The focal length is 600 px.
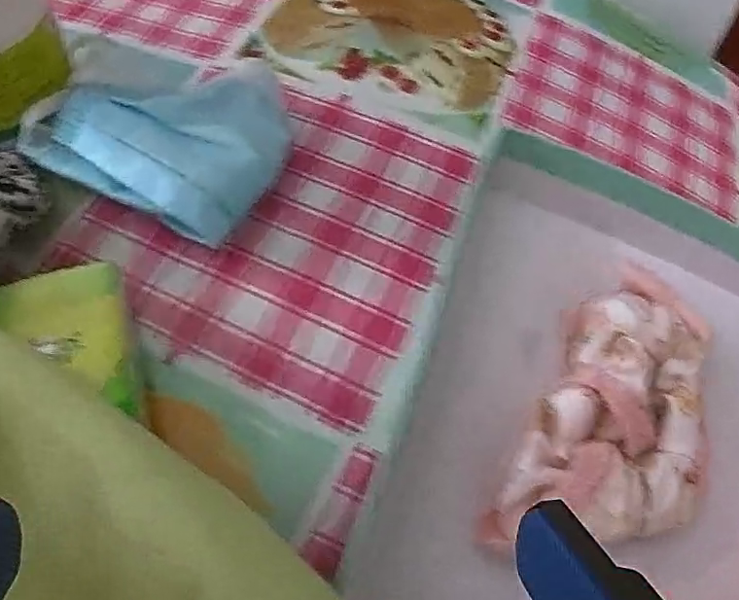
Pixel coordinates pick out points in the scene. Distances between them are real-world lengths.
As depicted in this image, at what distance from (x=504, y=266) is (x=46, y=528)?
0.161 m

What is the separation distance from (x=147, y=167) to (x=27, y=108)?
0.203ft

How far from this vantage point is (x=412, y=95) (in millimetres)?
244

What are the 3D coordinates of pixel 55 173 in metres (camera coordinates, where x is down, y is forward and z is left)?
(-0.050, 0.203, 0.118)

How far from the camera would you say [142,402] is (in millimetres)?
152

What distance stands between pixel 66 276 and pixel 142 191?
1.57 inches

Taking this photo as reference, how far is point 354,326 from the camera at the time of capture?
0.188 m

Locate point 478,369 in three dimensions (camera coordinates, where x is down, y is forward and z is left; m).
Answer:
(0.021, 0.184, -0.034)

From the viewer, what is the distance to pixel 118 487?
116 mm

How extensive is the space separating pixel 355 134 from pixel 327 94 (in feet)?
0.080

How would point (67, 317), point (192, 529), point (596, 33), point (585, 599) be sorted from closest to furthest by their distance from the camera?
1. point (585, 599)
2. point (192, 529)
3. point (67, 317)
4. point (596, 33)

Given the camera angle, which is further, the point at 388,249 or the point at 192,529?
the point at 388,249

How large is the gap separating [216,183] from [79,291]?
0.184 feet

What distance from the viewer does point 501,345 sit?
0.619ft

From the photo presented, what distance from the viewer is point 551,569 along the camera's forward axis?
0.093 meters

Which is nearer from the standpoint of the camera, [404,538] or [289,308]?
[404,538]

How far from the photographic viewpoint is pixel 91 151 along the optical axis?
185 millimetres

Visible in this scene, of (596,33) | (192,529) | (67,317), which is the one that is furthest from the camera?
(596,33)

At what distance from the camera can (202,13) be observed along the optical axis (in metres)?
0.260

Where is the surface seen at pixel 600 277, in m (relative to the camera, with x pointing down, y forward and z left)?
(-0.009, 0.208, -0.085)

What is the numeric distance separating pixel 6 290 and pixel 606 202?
0.204 m

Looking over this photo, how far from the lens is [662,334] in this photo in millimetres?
171

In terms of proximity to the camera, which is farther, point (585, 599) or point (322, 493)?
point (322, 493)
